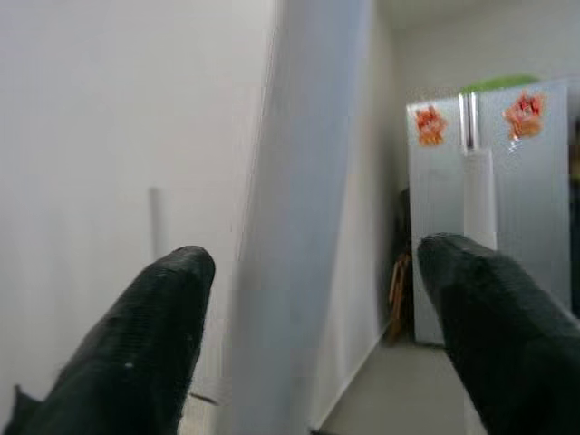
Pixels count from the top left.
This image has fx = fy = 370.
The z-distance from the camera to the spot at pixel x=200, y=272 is 9.0 centimetres.
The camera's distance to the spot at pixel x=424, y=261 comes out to 9.7 centimetres.
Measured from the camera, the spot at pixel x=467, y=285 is 7.5 centimetres away.
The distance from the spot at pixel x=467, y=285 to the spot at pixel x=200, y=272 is 6.0 centimetres.
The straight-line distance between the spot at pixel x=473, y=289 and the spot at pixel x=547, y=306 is 1.3 centimetres.
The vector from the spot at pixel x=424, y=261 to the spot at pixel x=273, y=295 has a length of 4.1 centimetres.
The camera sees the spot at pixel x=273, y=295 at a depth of 9.3 centimetres.
